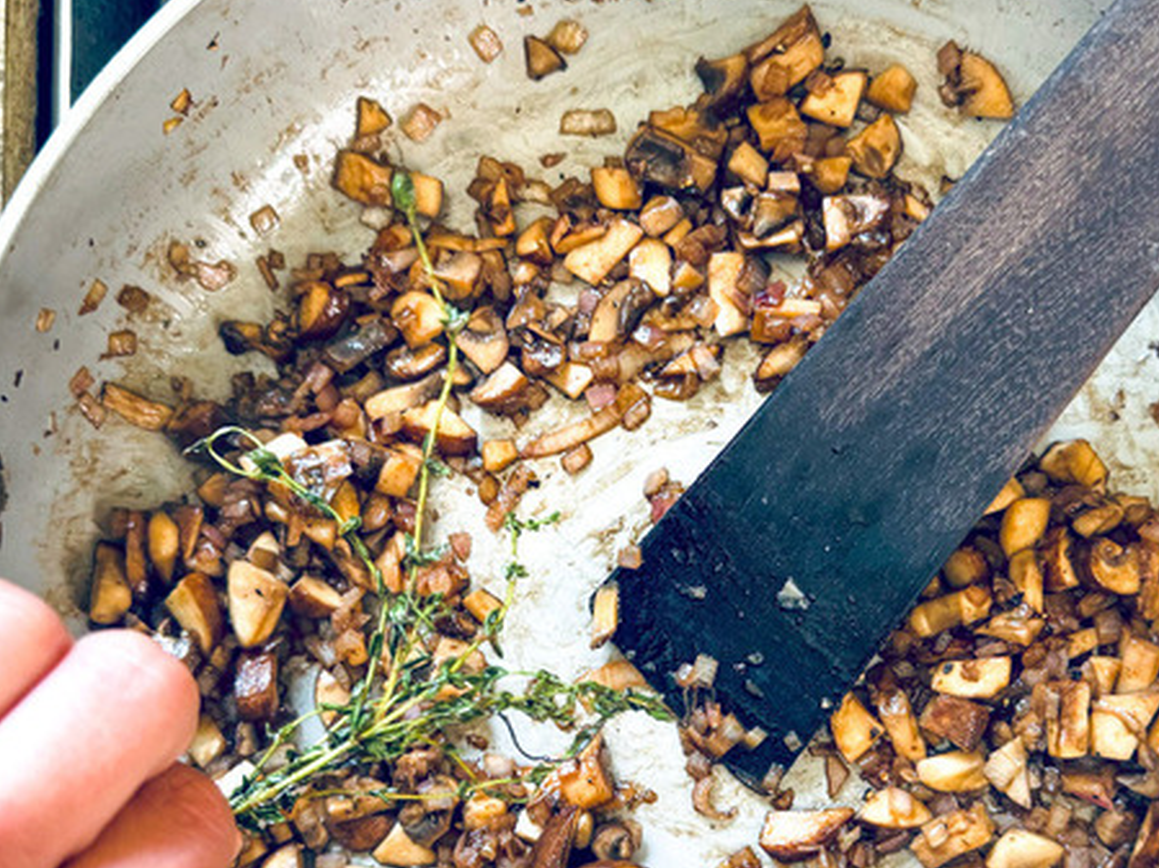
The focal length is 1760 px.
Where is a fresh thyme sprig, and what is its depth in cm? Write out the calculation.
Location: (409, 636)
Opposite edges: (393, 796), (398, 171)
Apparent size = √((398 - 393)² + (796 - 171)²) = 625 px
True size ≈ 10.5 cm
Distance from the camera = focal length × true size / apparent size = 1760 × 10.5 / 625 = 29.6 cm
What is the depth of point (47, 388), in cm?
29.9
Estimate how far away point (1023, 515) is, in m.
0.31
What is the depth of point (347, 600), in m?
0.32
